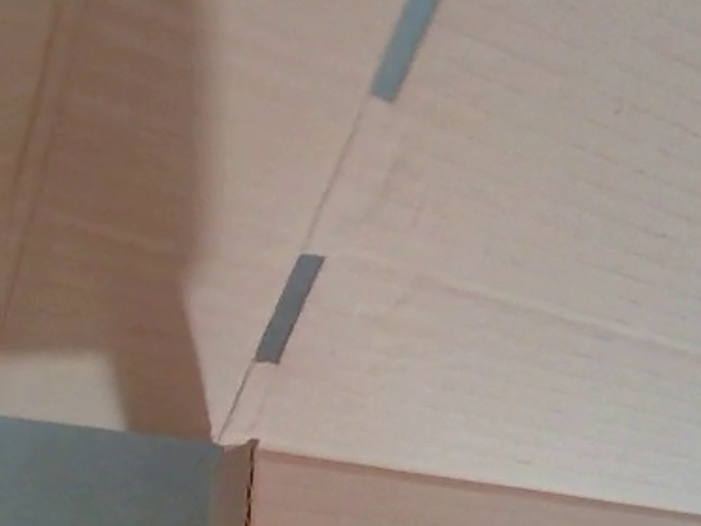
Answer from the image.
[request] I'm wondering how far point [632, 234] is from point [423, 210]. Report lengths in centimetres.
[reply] 3.9
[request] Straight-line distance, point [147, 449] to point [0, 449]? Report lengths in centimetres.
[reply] 3.6
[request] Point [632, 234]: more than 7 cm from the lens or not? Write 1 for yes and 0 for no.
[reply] 1
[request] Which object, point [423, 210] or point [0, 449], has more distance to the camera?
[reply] point [0, 449]
